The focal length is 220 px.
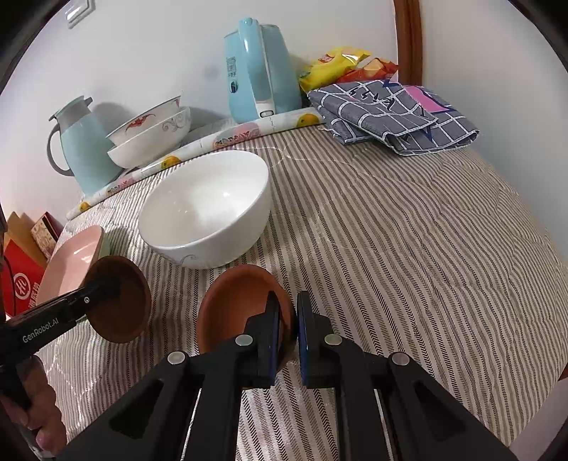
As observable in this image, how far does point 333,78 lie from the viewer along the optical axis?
13.74 inches

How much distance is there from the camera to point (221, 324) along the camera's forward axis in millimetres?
120

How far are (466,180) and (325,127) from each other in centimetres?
24.0

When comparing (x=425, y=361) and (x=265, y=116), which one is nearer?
(x=425, y=361)

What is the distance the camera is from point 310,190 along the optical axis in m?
0.23

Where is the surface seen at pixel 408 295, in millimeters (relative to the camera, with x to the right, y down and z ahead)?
(91, 41, 145)

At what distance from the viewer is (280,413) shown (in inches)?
4.29

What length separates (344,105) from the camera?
9.93 inches

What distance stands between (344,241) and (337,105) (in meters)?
0.21

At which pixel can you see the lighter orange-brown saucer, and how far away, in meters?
(241, 305), 0.123 meters

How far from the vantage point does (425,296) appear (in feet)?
0.47

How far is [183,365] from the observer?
0.06 m

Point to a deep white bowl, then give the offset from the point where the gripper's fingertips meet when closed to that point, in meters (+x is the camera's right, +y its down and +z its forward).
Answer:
[206,209], offset (-0.084, -0.069, 0.078)

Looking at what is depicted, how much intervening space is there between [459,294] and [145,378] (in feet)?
0.68

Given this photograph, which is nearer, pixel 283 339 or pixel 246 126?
pixel 283 339

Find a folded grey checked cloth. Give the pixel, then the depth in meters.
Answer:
(390, 113), 0.258 meters

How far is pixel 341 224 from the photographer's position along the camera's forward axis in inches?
7.82

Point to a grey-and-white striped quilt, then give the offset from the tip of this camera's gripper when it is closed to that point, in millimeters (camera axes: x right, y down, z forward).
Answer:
(408, 248), offset (104, -31, 42)

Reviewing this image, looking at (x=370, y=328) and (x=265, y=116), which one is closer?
(x=370, y=328)

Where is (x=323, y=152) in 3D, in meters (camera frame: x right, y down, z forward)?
(0.048, -0.123, 0.280)

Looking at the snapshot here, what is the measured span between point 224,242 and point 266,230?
70 millimetres
